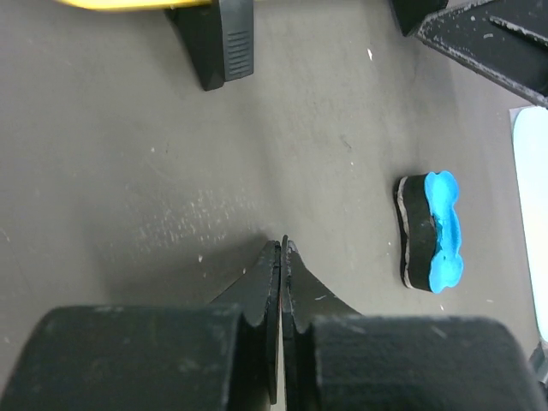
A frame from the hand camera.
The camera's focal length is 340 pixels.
What's the biggest dimension of the blue-and-black eraser @ (431, 231)?
A: 3.4 cm
B: 7.2 cm
B: 7.2 cm
What's the blue-and-black eraser @ (431, 231)'s width?
A: 3.6 cm
B: 1.7 cm
A: 3.6 cm
